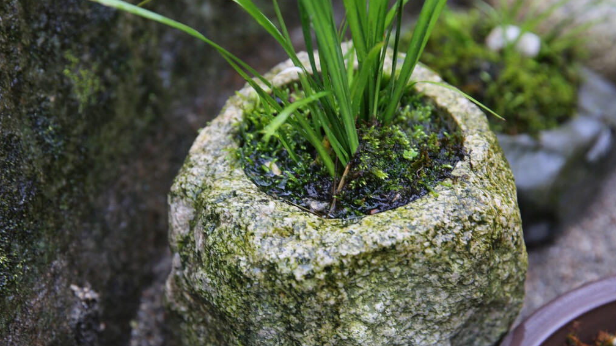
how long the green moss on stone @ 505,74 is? Around 5.3 in, longest side.
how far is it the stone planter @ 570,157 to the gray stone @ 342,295 ~10.0 in
